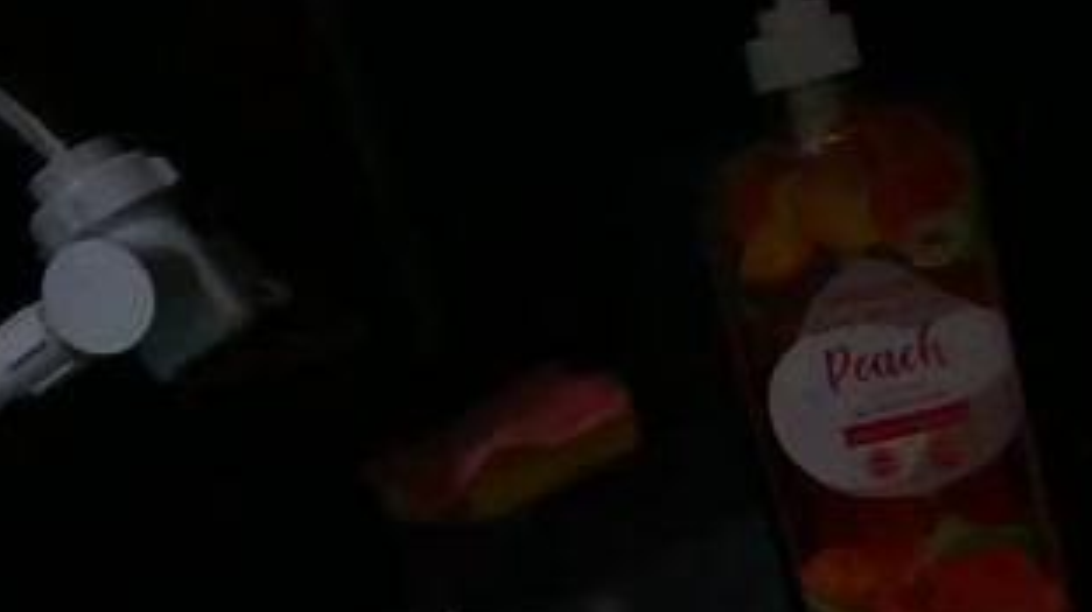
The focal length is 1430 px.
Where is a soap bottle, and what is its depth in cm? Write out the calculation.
Location: (848, 229)
Edges: (734, 334), (994, 277)
Size in the image = √((994 − 734)² + (334 − 277)²) = 266 px
Physical size ≈ 8.5 cm
Depth = focal length × physical size ÷ size in the image = 1430 × 8.5 ÷ 266 = 45.7 cm
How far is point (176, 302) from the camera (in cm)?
37.2
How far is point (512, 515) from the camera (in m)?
0.50
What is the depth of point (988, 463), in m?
0.46
